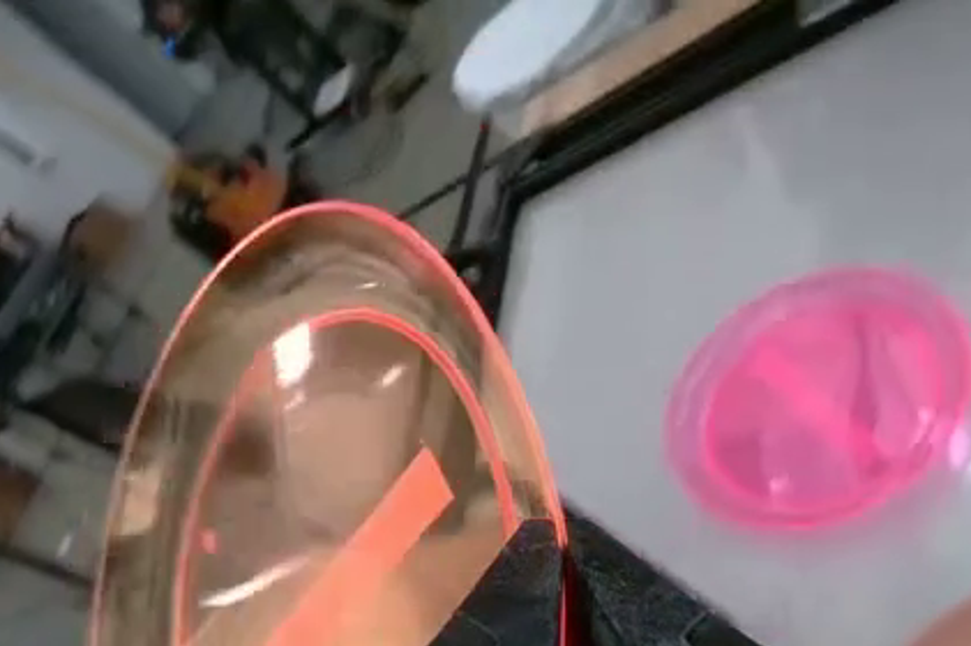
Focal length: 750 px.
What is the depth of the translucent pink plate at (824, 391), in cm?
36.9
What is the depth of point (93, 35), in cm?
409.4
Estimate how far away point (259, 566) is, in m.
0.174
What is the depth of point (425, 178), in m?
3.253
